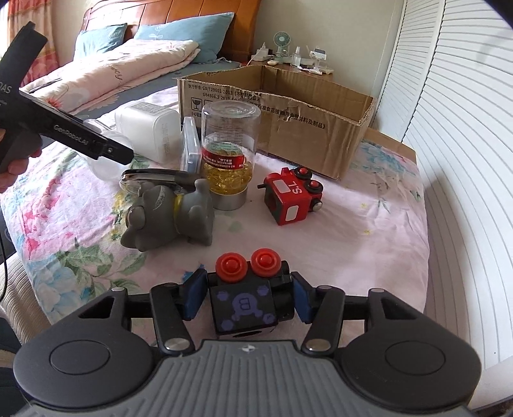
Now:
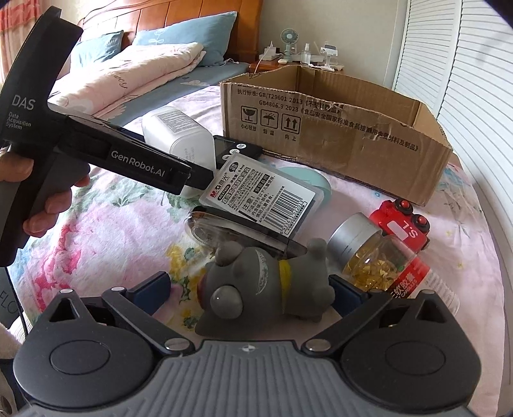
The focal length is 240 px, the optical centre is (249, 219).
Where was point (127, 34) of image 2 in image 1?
[130, 27]
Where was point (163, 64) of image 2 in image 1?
[158, 59]
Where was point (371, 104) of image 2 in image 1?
[326, 100]
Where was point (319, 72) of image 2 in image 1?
[280, 71]
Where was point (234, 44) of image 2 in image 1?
[229, 44]
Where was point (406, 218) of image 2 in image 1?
[298, 181]
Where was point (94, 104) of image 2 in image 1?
[90, 92]
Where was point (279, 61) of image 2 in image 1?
[268, 62]
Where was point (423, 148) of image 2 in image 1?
[330, 126]
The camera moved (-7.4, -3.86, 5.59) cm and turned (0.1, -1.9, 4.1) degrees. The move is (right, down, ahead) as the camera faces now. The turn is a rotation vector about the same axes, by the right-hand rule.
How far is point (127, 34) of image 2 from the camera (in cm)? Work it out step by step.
Same point in image 1: (130, 27)
Lens distortion: too large to triangulate
Depth ≈ 118.0 cm
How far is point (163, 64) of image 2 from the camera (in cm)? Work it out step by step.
Same point in image 1: (158, 59)
Lens distortion: too large to triangulate
Depth ≈ 79.9 cm
